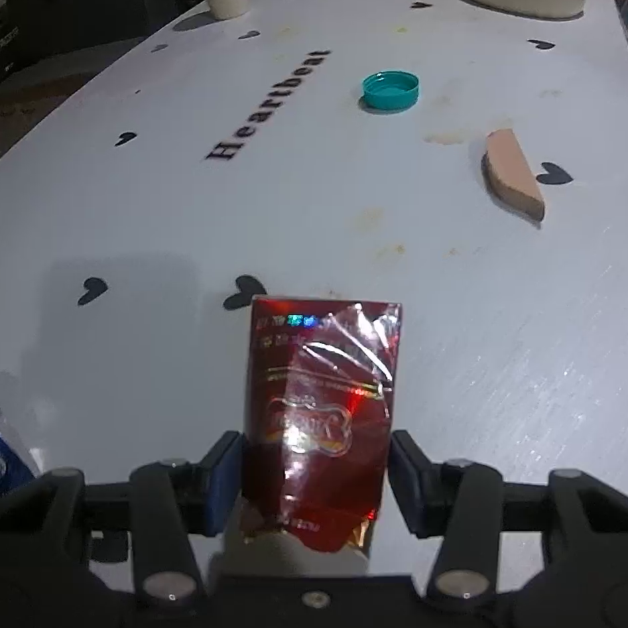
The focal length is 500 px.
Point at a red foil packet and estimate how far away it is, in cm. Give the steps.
Position in the image: (322, 357)
Edge pixels: (313, 548), (327, 299)
Size in pixels = √((327 - 313)² + (548 - 299)²) = 249 px
Real size ≈ 6.9 cm
Distance from the camera = focal length × real size / size in pixels = 500 × 6.9 / 249 = 13.9 cm
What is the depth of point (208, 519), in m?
0.09
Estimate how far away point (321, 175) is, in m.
0.35
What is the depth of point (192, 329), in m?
0.28
